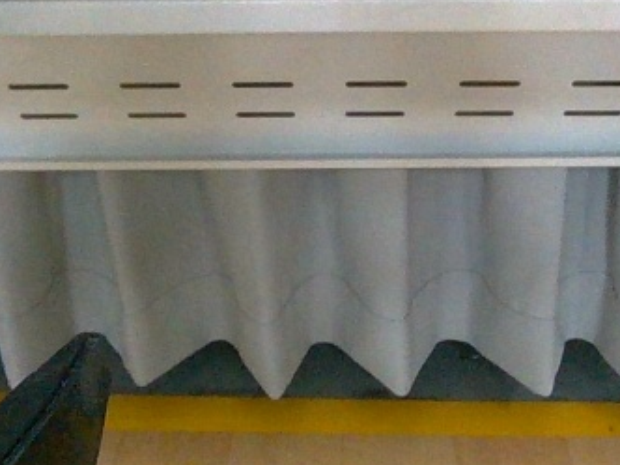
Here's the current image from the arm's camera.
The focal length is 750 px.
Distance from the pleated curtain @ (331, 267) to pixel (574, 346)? 28.3 cm
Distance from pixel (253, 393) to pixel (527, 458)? 29.7 cm
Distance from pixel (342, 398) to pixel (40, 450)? 76.5 cm
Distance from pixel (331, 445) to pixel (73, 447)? 72.9 cm
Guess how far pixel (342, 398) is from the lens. 82.7 cm
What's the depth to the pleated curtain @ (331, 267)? 79.3 cm
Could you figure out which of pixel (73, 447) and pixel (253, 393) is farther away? pixel (253, 393)
